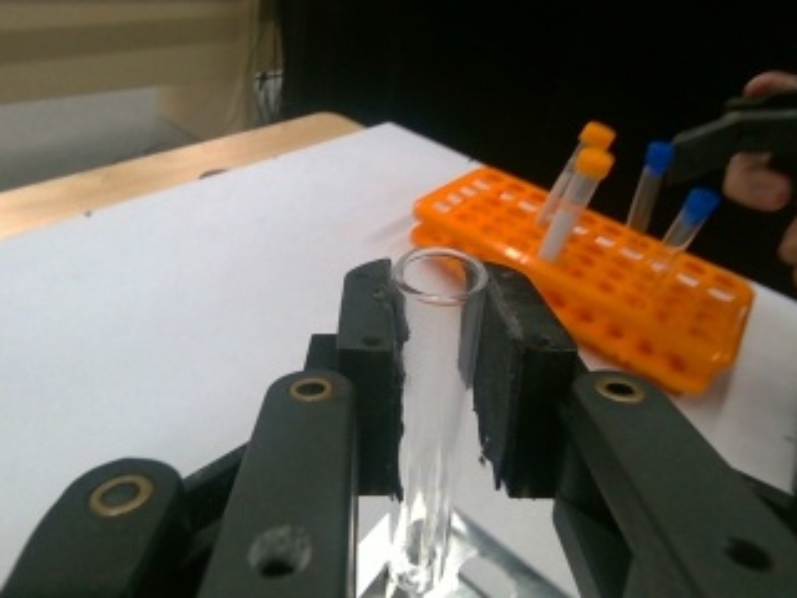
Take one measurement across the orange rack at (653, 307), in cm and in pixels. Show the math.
Actual span ≈ 23.6 cm
Edges: (417, 206), (736, 348)
Span in the image = √((736 − 417)² + (348 − 206)²) = 349 px
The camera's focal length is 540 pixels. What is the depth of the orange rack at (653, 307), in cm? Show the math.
Distance from the camera = focal length × actual span / span in the image = 540 × 23.6 / 349 = 36.5 cm
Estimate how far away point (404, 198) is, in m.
0.535
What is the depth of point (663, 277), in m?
0.397
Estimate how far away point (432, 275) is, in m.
0.093
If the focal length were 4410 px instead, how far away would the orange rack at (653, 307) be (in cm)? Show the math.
Distance from the camera = focal length × actual span / span in the image = 4410 × 23.6 / 349 = 298.2 cm
